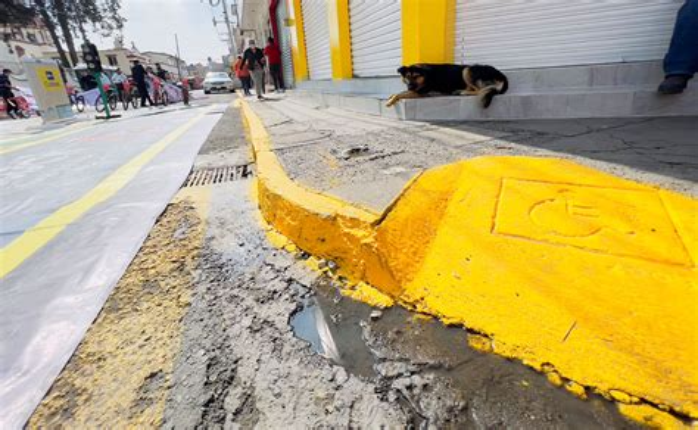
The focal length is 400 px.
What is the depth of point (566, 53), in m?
2.855
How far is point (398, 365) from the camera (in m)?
1.014
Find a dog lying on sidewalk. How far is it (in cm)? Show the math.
Pixel: (451, 81)
Opposite edges: (388, 99), (508, 83)
Span in pixels = sqrt((508 - 388)**2 + (99 - 83)**2) = 121 px
True span ~ 86.8 cm
Depth = focal length * true span / span in pixels = 400 * 86.8 / 121 = 286.9 cm
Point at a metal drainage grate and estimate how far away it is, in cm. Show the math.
Pixel: (218, 175)
Opposite edges: (184, 183), (252, 171)
Span in pixels = sqrt((252 - 184)**2 + (183 - 171)**2) = 69 px
True span ~ 40.1 cm
Depth = focal length * true span / span in pixels = 400 * 40.1 / 69 = 232.5 cm
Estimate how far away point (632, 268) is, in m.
1.092
